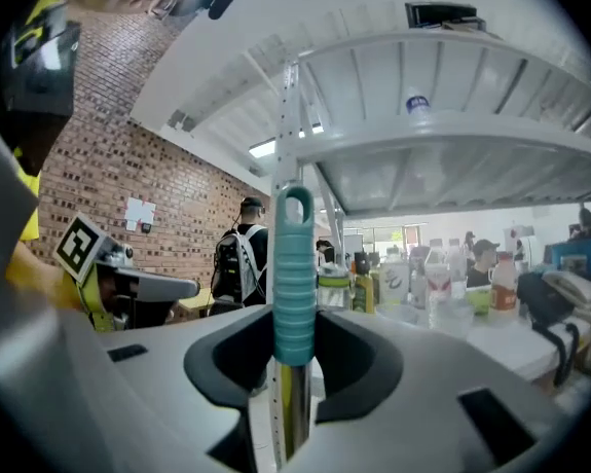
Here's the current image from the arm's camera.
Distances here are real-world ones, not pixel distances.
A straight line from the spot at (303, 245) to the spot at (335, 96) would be 28.4in long.
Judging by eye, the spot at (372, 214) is 28.0in from the camera.
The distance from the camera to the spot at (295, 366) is 3.2in.
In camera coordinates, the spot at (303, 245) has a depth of 3.4in.
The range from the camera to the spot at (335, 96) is 19.2in.
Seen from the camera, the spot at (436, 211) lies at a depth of 22.3in.
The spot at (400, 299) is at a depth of 12.1in.
